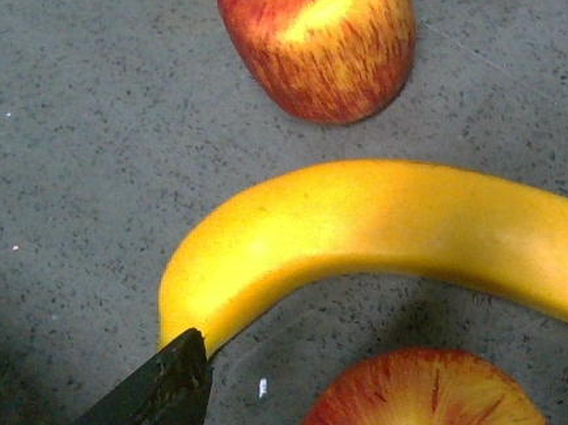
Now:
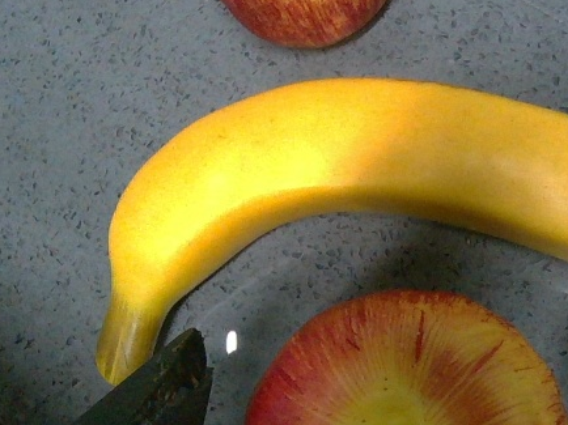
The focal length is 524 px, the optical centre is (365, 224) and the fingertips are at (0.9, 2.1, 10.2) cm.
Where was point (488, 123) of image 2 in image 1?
[492, 203]
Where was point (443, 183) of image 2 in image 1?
[453, 253]
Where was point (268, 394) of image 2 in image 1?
out of view
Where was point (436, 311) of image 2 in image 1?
[449, 369]
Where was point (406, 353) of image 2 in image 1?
[424, 404]
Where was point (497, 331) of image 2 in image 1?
[500, 386]
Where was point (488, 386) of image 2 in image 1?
out of view
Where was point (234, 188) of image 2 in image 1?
[273, 254]
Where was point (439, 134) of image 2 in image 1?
[450, 211]
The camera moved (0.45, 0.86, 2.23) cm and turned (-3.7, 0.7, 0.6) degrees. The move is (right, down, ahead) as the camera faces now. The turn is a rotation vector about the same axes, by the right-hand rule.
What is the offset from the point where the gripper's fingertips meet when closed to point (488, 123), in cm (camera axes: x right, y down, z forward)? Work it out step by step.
In image 1: (492, 203)
Lens distortion: small
Corrected for the turn = (492, 203) rotated by (3.7, -0.7, -0.6) degrees = (485, 168)
Parallax in y = 168 - 123 = 45 px
Pixels from centre = 168 - 224 = -56 px
Depth = (focal length * move down - pixels from centre * move ahead) / parallax = (524 * 0.86 - (-56) * 2.23) / 45 = (450.64 - (-124.88)) / 45 = 575.52 / 45 = 12.8 cm
Right of the camera = (x - centre x) * depth / focal length = (488 - 365) * 12.8 / 524 = 3.0 cm
Down from the camera = (y - centre y) * depth / focal length = (123 - 224) * 12.8 / 524 = -2.5 cm
From the fingertips = (right, down, depth) - fingertips = (3.0, -2.5, 12.8) - (0.9, 2.1, 10.2) = (2.1, -4.6, 2.6) cm
Between the fingers? no
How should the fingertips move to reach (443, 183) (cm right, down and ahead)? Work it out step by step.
In image 1: (453, 253)
Lens distortion: small
Corrected for the turn = (453, 253) rotated by (3.7, -0.7, -0.6) degrees = (446, 218)
Parallax in y = 218 - 183 = 35 px
Pixels from centre = 218 - 224 = -6 px
Depth = (focal length * move down - pixels from centre * move ahead) / parallax = (524 * 0.86 - (-6) * 2.23) / 35 = (450.64 - (-13.38)) / 35 = 464.02 / 35 = 13.3 cm
Right of the camera = (x - centre x) * depth / focal length = (443 - 365) * 13.3 / 524 = 2.0 cm
Down from the camera = (y - centre y) * depth / focal length = (183 - 224) * 13.3 / 524 = -1.0 cm
From the fingertips = (right, down, depth) - fingertips = (2.0, -1.0, 13.3) - (0.9, 2.1, 10.2) = (1.1, -3.1, 3.1) cm
Between the fingers? no
